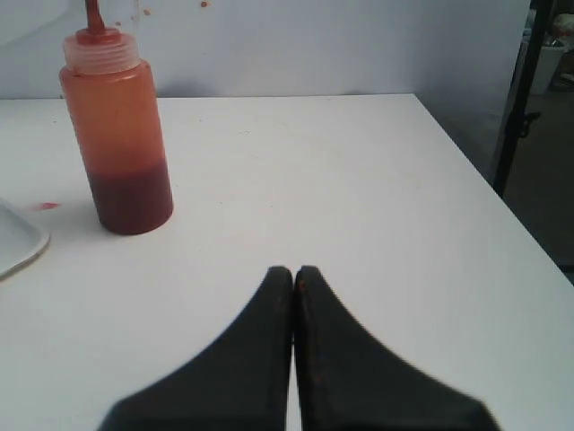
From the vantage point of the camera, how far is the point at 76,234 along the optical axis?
0.411 metres

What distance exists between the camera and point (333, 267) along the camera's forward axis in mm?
377

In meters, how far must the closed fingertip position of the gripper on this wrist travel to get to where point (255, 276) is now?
0.250

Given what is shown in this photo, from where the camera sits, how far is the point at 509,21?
658 millimetres

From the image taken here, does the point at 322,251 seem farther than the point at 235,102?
No

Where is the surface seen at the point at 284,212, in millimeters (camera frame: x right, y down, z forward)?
(-1, 14, 443)

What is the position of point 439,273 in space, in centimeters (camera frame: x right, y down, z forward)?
(12.8, 6.3, 37.2)

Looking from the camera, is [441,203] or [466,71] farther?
[466,71]

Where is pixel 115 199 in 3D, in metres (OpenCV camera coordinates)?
(-0.151, 0.002, 0.393)

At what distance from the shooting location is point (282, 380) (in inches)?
2.58

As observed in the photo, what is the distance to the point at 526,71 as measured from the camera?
0.725 m

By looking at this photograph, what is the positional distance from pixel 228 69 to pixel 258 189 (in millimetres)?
290

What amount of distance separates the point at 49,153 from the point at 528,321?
53.1 cm

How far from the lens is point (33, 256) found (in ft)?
1.237

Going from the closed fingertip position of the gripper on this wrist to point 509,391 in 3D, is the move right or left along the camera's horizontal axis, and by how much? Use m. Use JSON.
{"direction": "right", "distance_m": 0.140}

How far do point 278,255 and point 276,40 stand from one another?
0.401 m

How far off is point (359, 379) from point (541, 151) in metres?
2.473

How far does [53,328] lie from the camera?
0.320m

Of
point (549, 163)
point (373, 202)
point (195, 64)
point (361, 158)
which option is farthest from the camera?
point (549, 163)

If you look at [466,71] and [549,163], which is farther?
[549,163]

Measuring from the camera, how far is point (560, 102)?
107.64 inches

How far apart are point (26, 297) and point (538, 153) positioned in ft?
7.626

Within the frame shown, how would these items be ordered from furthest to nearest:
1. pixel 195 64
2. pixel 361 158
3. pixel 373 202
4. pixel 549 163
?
pixel 549 163, pixel 195 64, pixel 361 158, pixel 373 202

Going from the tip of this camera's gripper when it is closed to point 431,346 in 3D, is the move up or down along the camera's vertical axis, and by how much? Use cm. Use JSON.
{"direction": "down", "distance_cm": 6.9}

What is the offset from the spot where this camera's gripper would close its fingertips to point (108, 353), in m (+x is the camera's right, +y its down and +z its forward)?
(-0.122, 0.072, 0.183)

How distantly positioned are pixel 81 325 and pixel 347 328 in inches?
11.61

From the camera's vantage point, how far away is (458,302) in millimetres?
345
